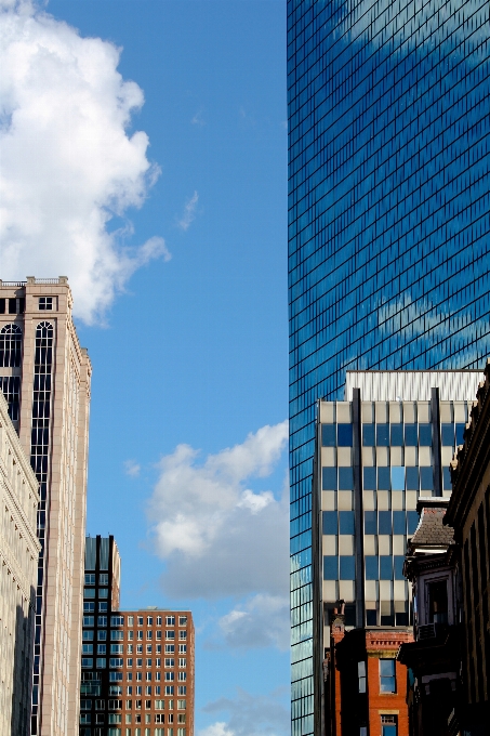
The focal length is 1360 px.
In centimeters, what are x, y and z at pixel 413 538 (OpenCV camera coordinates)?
(872, 881, 7044)

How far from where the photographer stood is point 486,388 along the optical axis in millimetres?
48906

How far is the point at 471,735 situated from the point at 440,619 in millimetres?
22201

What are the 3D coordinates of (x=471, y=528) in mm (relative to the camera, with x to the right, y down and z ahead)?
(9472, 6730, 57094)

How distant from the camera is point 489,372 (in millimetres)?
48812

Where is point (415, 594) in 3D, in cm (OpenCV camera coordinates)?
(879, 1166, 7012)

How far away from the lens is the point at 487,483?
51.5m

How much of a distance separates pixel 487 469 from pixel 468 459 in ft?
9.08

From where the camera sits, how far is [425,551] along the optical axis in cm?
6900

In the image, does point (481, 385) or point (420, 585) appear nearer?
point (481, 385)

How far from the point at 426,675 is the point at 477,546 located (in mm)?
14404

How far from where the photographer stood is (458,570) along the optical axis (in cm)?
6378

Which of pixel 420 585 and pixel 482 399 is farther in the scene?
pixel 420 585

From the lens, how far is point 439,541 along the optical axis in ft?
230

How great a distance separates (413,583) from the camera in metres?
71.9

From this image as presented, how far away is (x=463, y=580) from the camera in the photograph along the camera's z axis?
60562mm

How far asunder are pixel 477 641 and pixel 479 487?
6.91 metres

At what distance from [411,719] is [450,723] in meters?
22.2

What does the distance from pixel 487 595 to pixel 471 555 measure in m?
5.14

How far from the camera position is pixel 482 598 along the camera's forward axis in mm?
53688
